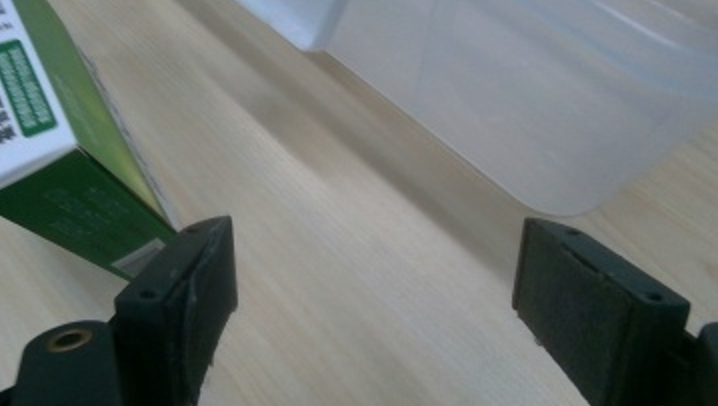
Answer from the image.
So how far away from us is point x=65, y=229 in this picture? Answer in a sentence. The depth at point x=65, y=229 is 12.2 centimeters.
Point x=699, y=183: more than 10 centimeters from the lens or not? Yes.
how far away is point x=699, y=183 from point x=525, y=187
Answer in a sentence. distance from point x=525, y=187 to point x=699, y=183 is roughly 8.4 centimeters
Which of these is closer to the viewer: point x=71, y=25 or point x=679, y=377? Answer in a sentence. Looking at point x=71, y=25 and point x=679, y=377, what sits nearer the lens is point x=679, y=377.
Which of these two is further from the camera: point x=525, y=187, point x=585, y=289? Answer in a sentence. Comparing point x=525, y=187 with point x=585, y=289, the object at greater depth is point x=525, y=187.
Find the depth of point x=111, y=25. Answer in a sentence. The photo places point x=111, y=25 at a depth of 24.3 centimeters.
what's the real distance point x=71, y=25 to point x=111, y=25
Answer in a sentence. Point x=111, y=25 lies at a distance from point x=71, y=25 of about 2.3 centimeters.
dist point x=585, y=289 to point x=679, y=377? Answer in a sentence. The estimated distance from point x=679, y=377 to point x=585, y=289 is 1.8 centimeters.
